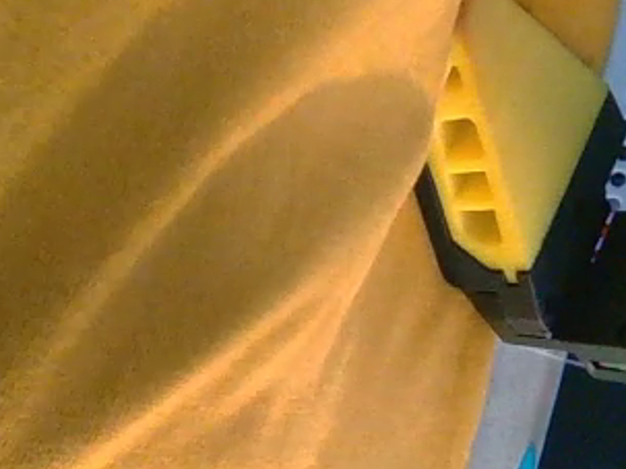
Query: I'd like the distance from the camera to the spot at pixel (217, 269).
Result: In this image, the depth of the spot at pixel (217, 269) is roughly 0.108 m.
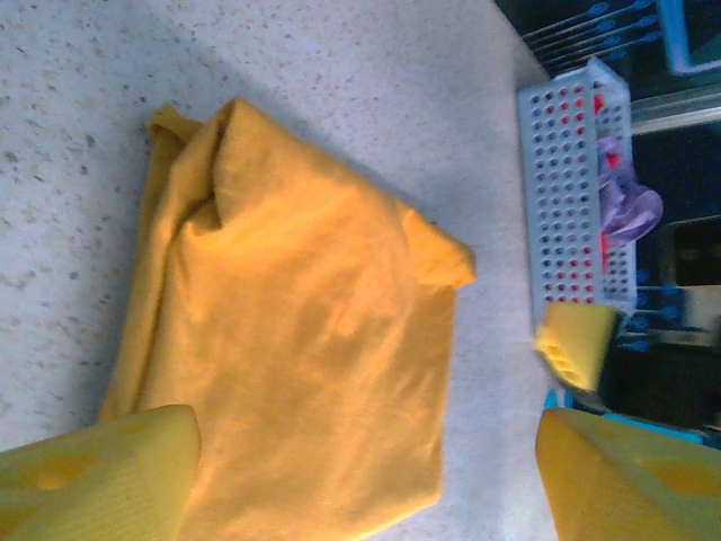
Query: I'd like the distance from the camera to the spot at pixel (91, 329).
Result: In this image, the depth of the spot at pixel (91, 329) is roughly 0.168 m.
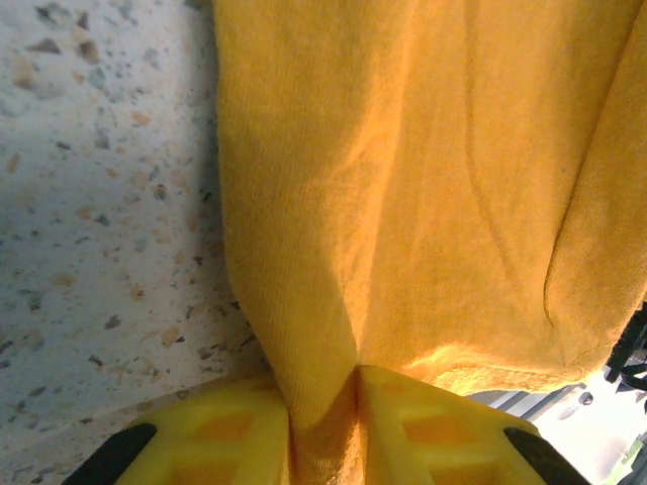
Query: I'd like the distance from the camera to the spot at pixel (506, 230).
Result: In this image, the depth of the spot at pixel (506, 230) is roughly 0.102 m.
